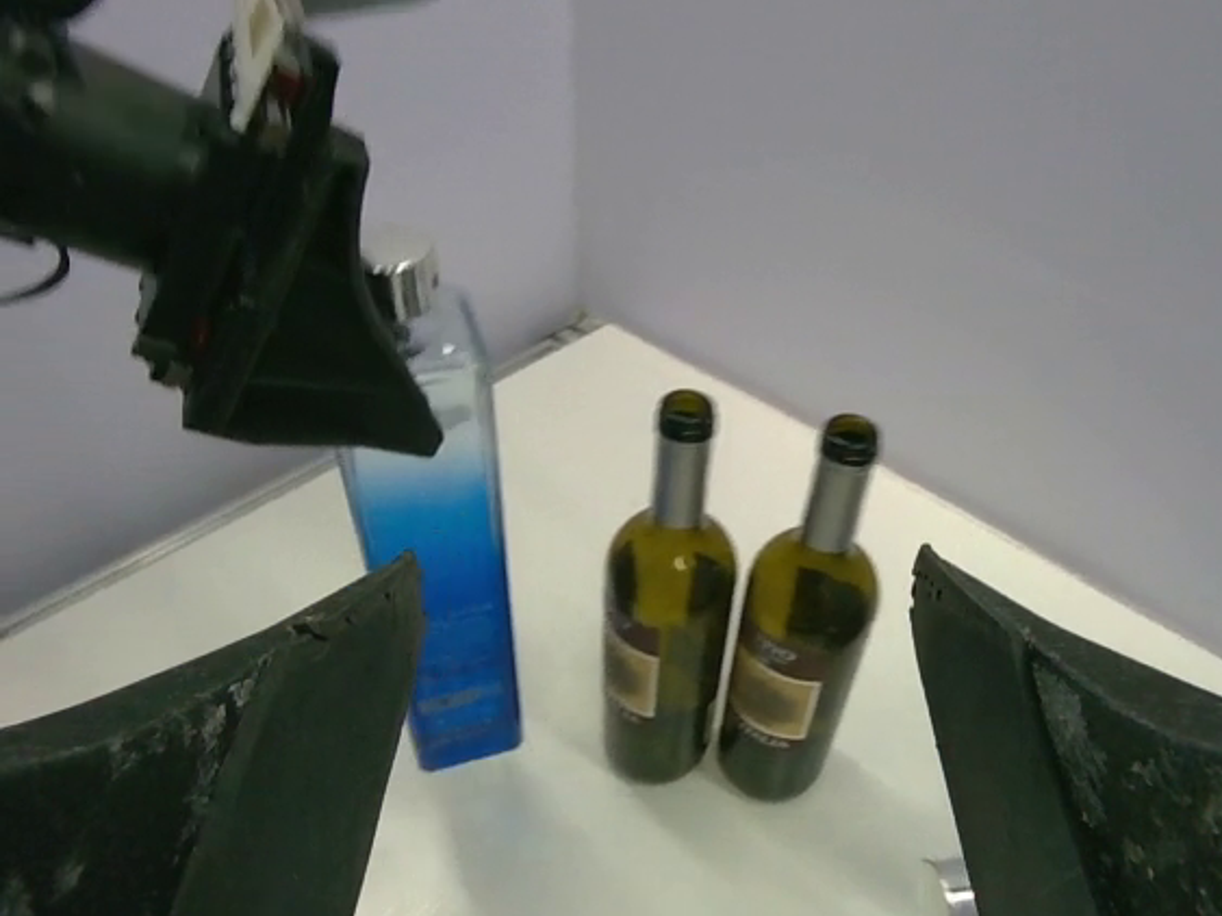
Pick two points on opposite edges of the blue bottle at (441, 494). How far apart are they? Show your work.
Real size ≈ 6.0 cm
Edge pixels: (349, 503), (498, 490)
Size in pixels = sqrt((498 - 349)^2 + (503 - 490)^2) = 150 px
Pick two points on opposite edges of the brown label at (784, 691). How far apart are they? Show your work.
Real size ≈ 5.2 cm
Edge pixels: (731, 674), (816, 702)
Size in pixels = sqrt((816 - 731)^2 + (702 - 674)^2) = 89 px
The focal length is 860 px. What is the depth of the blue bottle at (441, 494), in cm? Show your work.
Depth = focal length * real size / size in pixels = 860 * 6.0 / 150 = 34.4 cm
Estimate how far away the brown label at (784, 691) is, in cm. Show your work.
Depth = focal length * real size / size in pixels = 860 * 5.2 / 89 = 50.2 cm
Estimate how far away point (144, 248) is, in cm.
24.1
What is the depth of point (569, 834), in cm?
53.6
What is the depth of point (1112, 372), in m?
0.647
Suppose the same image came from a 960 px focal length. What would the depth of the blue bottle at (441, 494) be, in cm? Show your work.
Depth = focal length * real size / size in pixels = 960 * 6.0 / 150 = 38.4 cm
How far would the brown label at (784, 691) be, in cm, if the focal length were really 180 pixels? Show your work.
Depth = focal length * real size / size in pixels = 180 * 5.2 / 89 = 10.5 cm
